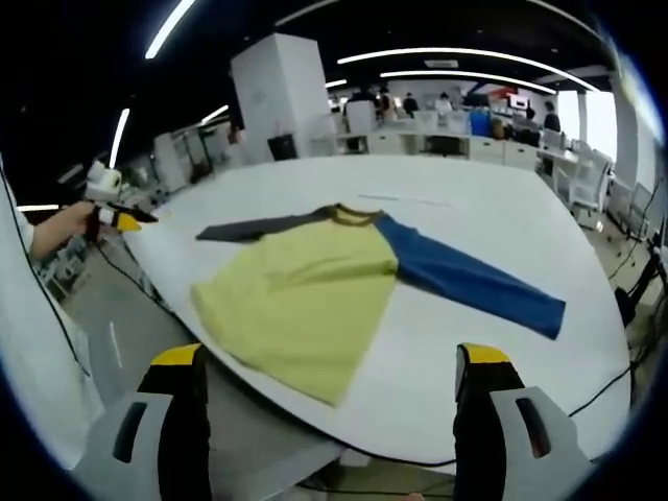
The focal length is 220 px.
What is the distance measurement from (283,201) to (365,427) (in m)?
0.705

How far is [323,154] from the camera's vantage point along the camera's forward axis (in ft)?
10.536

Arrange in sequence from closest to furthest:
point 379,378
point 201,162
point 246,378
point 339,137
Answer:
point 379,378
point 246,378
point 339,137
point 201,162

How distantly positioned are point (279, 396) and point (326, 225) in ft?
1.290

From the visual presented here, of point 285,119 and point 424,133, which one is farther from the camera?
point 285,119

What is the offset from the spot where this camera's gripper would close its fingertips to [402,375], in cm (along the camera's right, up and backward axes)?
(7.1, -8.6, -8.7)

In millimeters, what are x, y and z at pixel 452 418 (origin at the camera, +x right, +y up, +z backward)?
(127, -174, -154)

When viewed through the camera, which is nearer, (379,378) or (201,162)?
(379,378)

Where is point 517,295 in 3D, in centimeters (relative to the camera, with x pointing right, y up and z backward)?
(29.1, -7.0, -24.8)

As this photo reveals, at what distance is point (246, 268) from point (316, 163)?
37.25 inches

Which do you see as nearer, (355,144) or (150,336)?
(150,336)

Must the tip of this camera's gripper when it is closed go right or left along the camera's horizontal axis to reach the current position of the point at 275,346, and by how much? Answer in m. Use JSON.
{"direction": "left", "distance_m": 0.087}

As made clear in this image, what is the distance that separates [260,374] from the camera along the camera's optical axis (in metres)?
0.243

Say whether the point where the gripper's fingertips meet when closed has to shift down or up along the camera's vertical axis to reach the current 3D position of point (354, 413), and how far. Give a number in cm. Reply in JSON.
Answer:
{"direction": "down", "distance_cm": 11.7}

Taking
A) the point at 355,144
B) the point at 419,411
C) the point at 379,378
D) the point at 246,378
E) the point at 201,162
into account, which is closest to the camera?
the point at 419,411

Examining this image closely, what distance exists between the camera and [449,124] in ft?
6.174

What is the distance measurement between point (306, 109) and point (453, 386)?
11.281 feet

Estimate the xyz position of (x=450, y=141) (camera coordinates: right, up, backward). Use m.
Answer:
(1.777, 1.624, -2.640)

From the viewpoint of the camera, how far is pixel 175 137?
4.584 metres

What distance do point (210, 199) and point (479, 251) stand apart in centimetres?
119.7

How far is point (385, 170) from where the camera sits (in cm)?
87.0

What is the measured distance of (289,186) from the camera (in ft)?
2.960

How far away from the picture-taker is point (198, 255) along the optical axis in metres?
0.545

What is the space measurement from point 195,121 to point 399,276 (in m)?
6.938

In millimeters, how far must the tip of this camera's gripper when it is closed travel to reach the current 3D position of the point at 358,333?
159

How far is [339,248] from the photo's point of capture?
0.444 m

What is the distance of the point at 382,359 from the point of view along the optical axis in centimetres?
23.8
